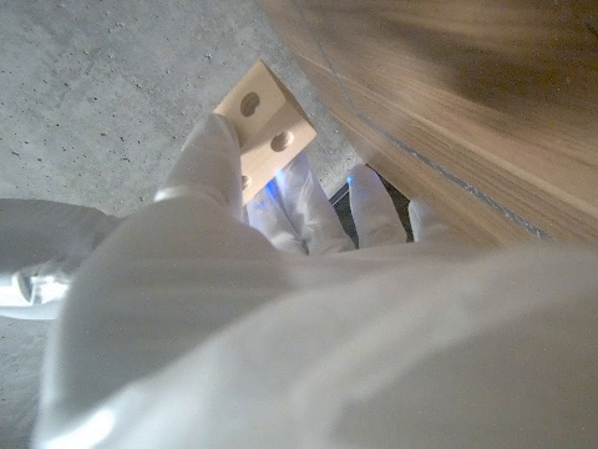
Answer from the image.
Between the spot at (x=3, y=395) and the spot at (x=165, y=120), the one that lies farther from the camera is the spot at (x=3, y=395).
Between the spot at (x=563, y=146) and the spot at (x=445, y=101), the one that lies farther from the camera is the spot at (x=445, y=101).
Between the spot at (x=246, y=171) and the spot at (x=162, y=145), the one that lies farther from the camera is the spot at (x=162, y=145).
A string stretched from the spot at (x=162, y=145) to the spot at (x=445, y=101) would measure 608 mm.
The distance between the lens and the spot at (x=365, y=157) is 736 mm.
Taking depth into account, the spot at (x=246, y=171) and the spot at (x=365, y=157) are 653 mm apart.
